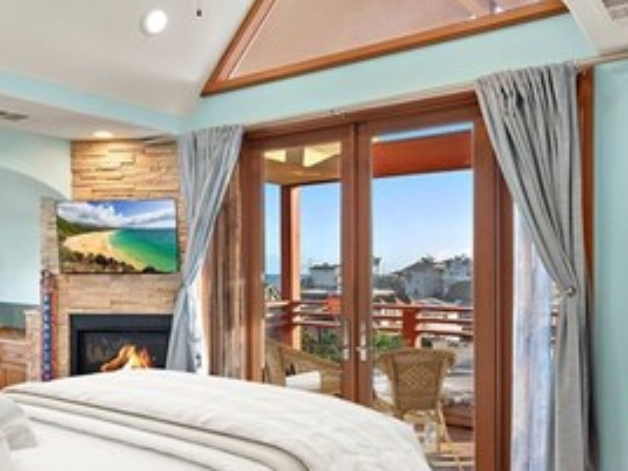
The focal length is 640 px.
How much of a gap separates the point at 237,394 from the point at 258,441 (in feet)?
2.00

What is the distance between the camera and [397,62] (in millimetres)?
3731

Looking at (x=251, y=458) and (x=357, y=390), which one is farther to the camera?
(x=357, y=390)

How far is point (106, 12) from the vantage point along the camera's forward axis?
378 centimetres

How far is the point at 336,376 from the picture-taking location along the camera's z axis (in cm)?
399

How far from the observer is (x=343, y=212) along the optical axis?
3.99 meters

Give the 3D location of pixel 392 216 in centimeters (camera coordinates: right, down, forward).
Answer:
(47, -10, 383)

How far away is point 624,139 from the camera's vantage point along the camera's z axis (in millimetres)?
2939

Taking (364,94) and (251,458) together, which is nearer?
(251,458)

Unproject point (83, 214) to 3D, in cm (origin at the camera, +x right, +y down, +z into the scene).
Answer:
(-174, -15, 484)

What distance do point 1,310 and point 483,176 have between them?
5.43 meters

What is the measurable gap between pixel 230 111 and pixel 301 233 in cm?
102

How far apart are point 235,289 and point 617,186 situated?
2575 mm

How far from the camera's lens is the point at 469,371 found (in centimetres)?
350

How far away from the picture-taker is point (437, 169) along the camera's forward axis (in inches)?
145

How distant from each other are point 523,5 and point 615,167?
0.96 m

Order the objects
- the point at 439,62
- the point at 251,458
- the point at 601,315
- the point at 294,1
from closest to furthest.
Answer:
the point at 251,458 < the point at 601,315 < the point at 439,62 < the point at 294,1

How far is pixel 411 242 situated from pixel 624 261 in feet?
3.91

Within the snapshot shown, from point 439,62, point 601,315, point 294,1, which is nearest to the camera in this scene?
point 601,315

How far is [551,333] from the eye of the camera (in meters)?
3.02

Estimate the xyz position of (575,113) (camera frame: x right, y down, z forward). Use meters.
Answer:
(1.21, -0.56, 3.01)

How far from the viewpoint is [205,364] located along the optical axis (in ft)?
15.0

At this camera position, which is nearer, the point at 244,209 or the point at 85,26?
the point at 85,26
